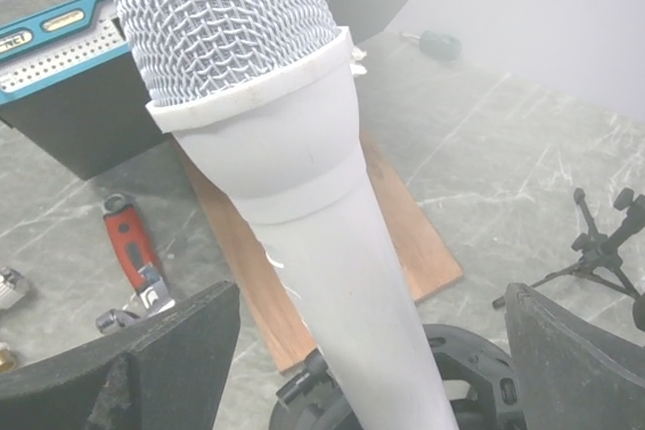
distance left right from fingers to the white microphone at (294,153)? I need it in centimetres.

Left: 1.5 cm

